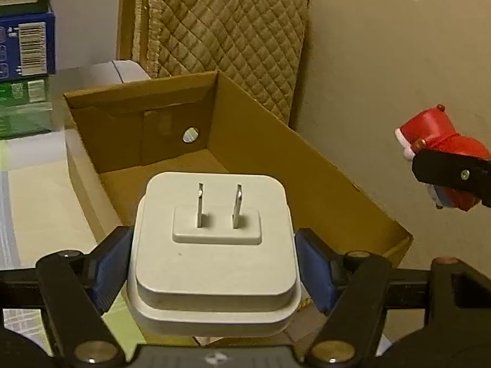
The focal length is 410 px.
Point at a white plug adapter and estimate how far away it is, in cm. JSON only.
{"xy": [212, 254], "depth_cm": 12.9}
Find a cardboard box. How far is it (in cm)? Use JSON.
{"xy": [280, 145], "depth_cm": 45.7}
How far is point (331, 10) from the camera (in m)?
0.95
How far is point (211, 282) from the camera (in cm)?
12.0
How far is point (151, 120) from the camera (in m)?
0.52
